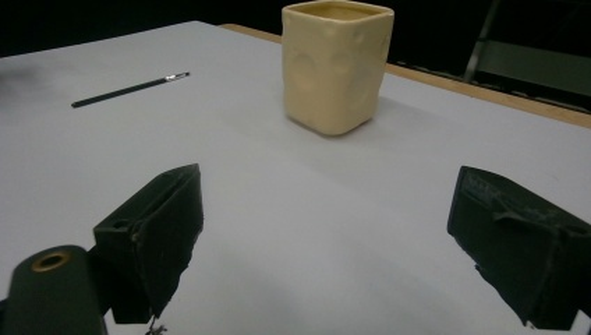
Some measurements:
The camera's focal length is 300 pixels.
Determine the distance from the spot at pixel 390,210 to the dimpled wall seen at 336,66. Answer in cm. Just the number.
12.6
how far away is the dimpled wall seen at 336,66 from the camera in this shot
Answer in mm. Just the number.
255
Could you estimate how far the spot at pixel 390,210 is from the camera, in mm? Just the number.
228
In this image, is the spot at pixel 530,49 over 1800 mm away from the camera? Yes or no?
no
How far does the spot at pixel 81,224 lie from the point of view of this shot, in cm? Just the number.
21.5
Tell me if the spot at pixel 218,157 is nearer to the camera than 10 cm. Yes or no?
no
